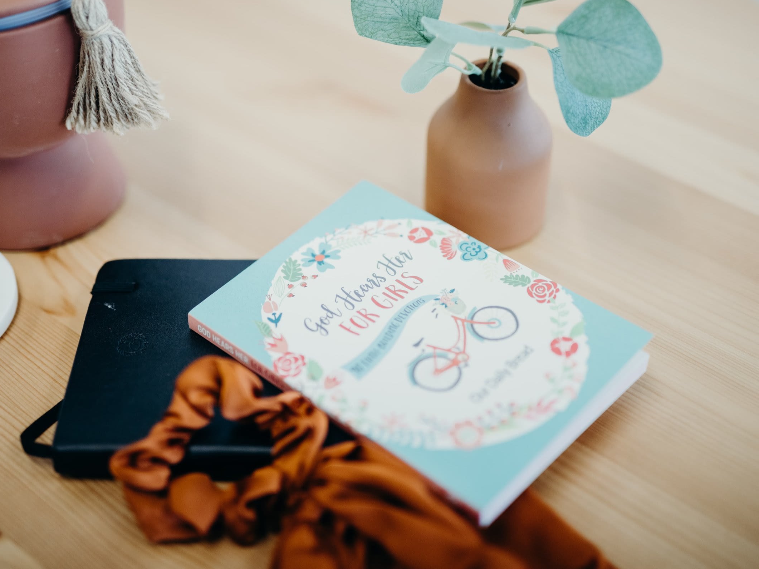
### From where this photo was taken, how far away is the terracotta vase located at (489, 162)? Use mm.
478 millimetres

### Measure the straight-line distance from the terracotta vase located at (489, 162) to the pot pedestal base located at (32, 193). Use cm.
23 centimetres

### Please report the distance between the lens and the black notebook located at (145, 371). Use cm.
44 centimetres

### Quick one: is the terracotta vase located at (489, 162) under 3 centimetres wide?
No

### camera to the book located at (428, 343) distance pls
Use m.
0.44 metres

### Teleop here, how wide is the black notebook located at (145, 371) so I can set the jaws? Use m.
0.13 metres

